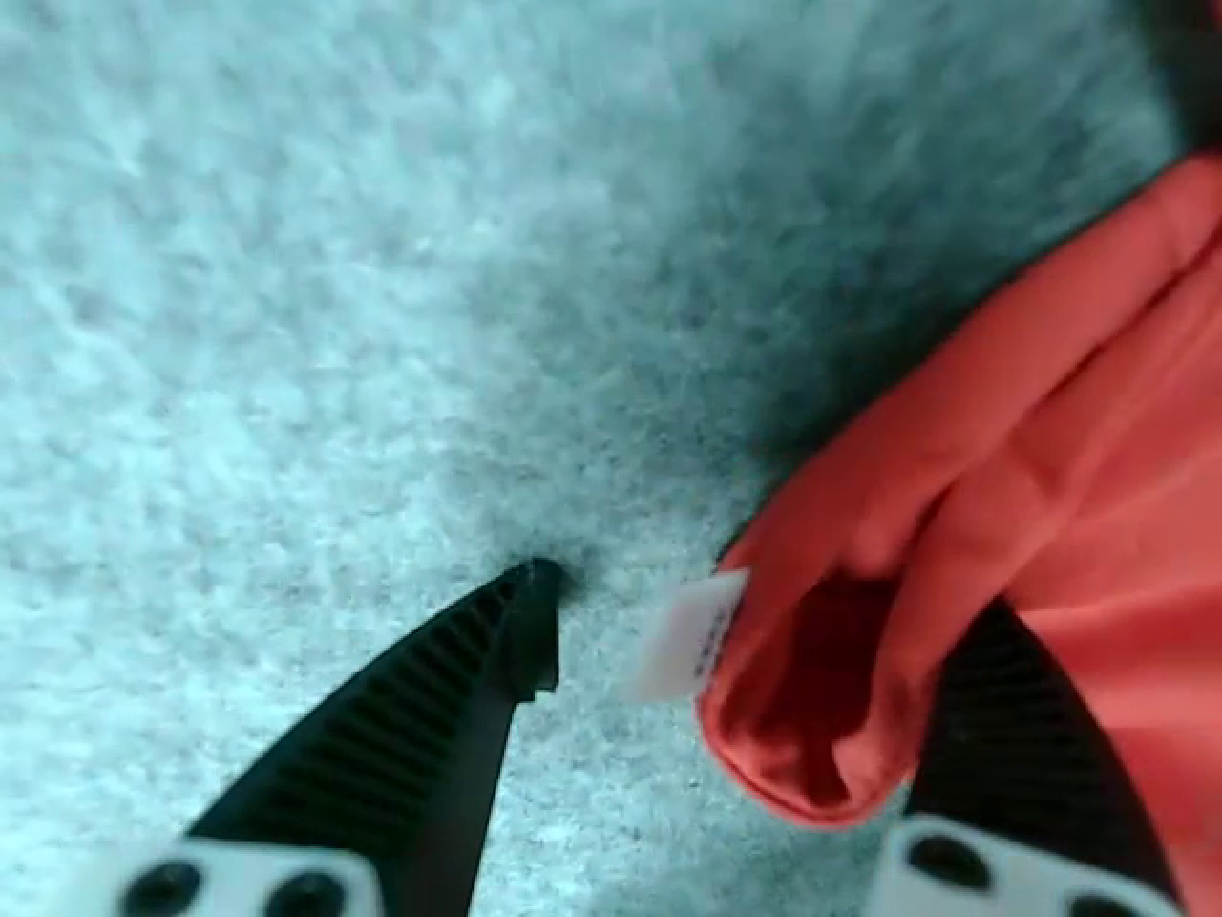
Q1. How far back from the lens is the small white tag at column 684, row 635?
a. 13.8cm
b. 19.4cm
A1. a

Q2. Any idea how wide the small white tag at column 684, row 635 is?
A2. 1.1cm

